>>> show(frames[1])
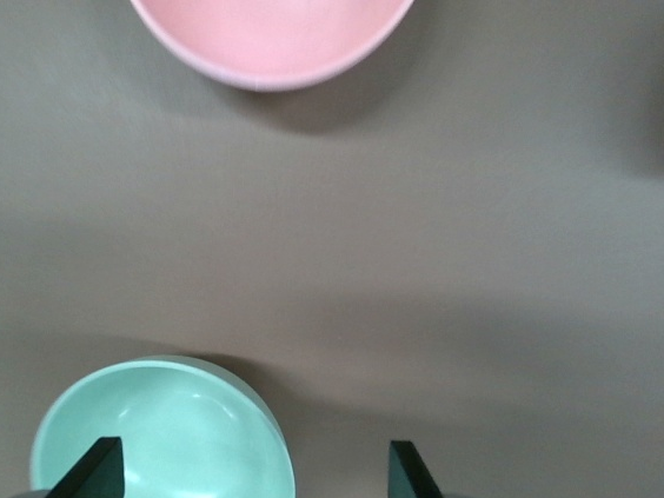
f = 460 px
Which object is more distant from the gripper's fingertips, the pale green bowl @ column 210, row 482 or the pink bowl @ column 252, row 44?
pink bowl
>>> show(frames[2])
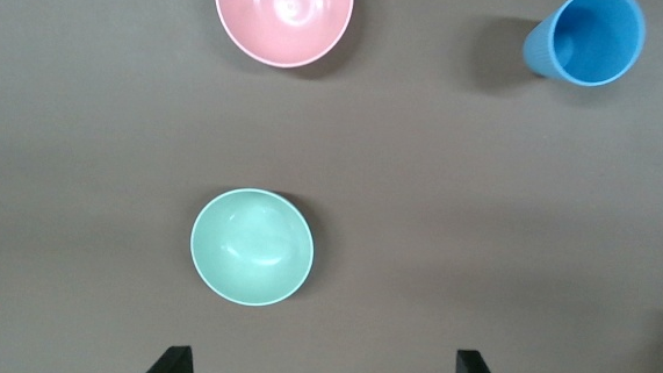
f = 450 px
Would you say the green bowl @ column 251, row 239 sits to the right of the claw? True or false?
False.
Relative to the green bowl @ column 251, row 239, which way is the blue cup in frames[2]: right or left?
right
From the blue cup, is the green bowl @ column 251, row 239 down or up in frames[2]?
down
